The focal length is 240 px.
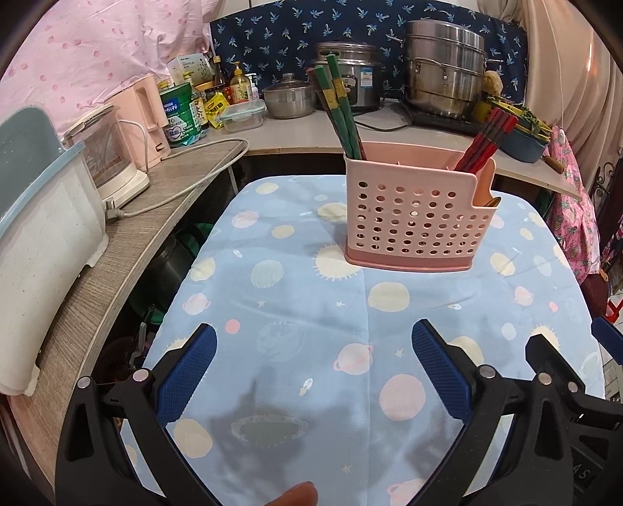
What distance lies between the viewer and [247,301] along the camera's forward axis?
28.5 centimetres

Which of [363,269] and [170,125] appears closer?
[363,269]

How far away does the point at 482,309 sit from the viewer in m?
0.238

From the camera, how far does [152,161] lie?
0.495 m

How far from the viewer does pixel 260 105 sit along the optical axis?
63.5cm

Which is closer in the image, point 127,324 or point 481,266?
point 481,266

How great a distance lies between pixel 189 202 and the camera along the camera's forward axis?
1.199 ft

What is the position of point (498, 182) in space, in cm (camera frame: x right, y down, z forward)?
(55.1, -20.6, 52.6)

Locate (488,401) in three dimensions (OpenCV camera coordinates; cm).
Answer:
(5.4, 4.6, 4.7)

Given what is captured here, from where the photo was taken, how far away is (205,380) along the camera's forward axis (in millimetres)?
216

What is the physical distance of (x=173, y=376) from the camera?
0.223ft

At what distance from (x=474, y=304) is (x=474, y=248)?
0.073m

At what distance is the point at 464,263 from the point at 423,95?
58.1 centimetres

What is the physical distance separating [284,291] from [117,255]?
265mm

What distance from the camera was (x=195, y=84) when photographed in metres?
0.740

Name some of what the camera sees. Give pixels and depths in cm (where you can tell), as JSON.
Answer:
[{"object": "rice cooker", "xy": [350, 74], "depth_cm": 59.9}, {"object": "blue planet-print cloth", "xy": [311, 303], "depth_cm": 27.7}, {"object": "wooden shelf", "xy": [128, 248], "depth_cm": 28.4}, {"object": "dish rack", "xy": [43, 221]}, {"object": "pink perforated utensil holder", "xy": [413, 218], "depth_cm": 24.2}, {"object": "lidded pot", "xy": [289, 97], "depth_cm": 64.1}]

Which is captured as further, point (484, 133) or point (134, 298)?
point (134, 298)

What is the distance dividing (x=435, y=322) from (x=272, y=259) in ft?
0.743
